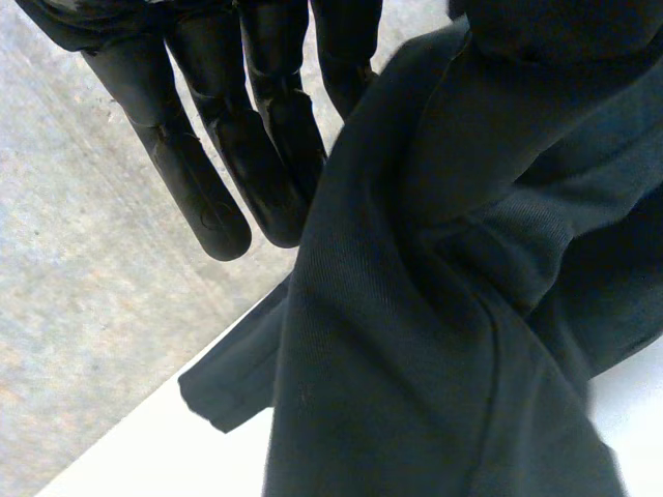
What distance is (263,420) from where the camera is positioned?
474 millimetres

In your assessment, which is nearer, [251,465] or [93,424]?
[251,465]

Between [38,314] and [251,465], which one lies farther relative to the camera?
[38,314]

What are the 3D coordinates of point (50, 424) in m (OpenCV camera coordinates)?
(-0.436, 0.267, 0.623)

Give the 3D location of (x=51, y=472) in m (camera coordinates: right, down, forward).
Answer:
(-0.437, 0.344, 0.628)

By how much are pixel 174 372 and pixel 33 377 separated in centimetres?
20.5

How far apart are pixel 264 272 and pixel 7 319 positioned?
1.333 feet

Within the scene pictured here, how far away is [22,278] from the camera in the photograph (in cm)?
59.7

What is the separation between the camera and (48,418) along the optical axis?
622 millimetres

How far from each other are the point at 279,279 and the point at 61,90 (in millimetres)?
474

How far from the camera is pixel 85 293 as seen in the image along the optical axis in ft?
2.10

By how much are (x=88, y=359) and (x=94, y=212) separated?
0.775 feet

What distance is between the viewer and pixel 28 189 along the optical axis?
59.6 centimetres

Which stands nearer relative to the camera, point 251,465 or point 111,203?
point 251,465

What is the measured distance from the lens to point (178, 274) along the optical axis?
716mm

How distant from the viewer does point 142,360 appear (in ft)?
2.26

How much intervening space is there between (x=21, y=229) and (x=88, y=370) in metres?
0.24

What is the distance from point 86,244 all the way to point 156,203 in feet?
0.41

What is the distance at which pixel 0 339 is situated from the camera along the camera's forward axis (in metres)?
0.59

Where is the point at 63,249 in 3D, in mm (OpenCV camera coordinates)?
(-415, -5, 623)

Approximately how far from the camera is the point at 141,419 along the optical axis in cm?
64.1
